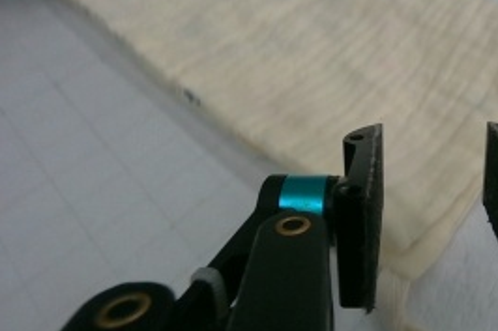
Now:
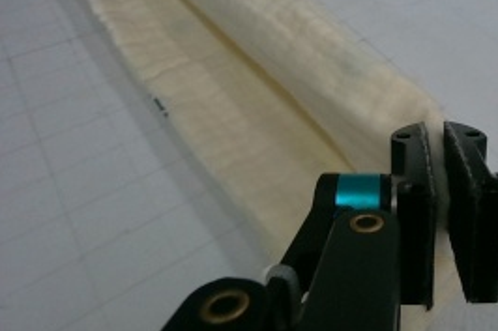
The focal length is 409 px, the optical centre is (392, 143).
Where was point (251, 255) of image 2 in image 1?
hidden
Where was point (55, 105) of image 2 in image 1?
[99, 117]
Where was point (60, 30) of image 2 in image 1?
[84, 55]
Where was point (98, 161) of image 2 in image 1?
[149, 155]
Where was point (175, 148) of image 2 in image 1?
[211, 134]
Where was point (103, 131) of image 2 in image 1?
[146, 131]
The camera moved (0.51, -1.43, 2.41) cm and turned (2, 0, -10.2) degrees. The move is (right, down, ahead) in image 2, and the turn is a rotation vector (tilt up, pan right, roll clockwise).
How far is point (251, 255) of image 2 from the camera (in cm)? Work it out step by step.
Match in image 1: hidden, so can't triangulate
Estimated depth ~ 13.3 cm
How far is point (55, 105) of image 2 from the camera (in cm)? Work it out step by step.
Match in image 1: (99, 117)
Lens distortion: small
With the camera's turn undone = (99, 117) rotated by (-2, 0, 10.2) degrees = (108, 80)
Shift in x = 108 - 55 = 53 px
Pixels from centre = 108 - 392 = -284 px
Depth = (focal length * move right - pixels from centre * move ahead) / shift = (409 * 0.51 - (-284) * 2.41) / 53 = (208.59 - (-684.44)) / 53 = 893.03 / 53 = 16.8 cm
